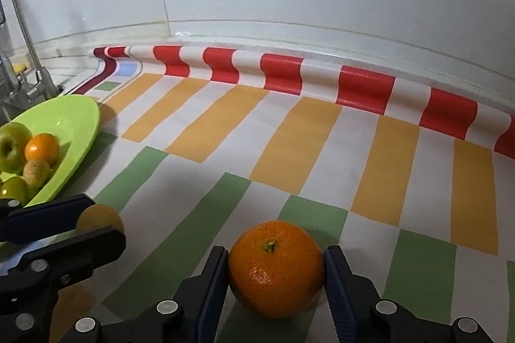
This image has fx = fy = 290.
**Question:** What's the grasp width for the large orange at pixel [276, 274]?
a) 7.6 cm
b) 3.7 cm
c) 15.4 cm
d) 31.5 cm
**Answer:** b)

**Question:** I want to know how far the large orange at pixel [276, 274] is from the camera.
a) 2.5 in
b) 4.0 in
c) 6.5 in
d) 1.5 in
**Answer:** b)

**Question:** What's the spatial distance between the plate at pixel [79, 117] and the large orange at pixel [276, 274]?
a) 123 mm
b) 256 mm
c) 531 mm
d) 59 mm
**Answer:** b)

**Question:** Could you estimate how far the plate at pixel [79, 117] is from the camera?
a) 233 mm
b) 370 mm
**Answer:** a)

